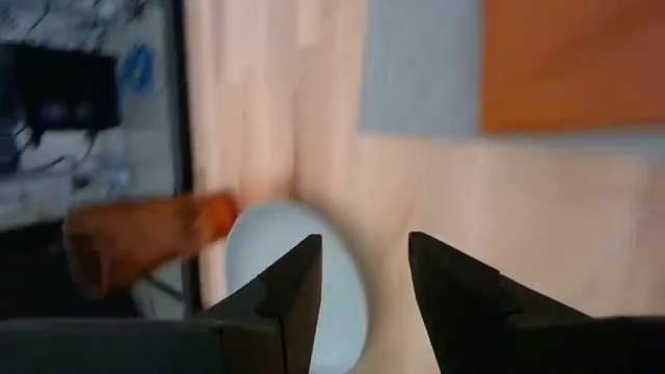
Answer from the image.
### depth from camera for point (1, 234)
243.9 centimeters

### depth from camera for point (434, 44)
26.0 centimeters

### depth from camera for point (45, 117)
198.9 centimeters

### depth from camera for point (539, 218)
23.9 centimeters

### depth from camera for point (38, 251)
221.0 centimeters

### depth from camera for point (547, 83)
21.1 centimeters

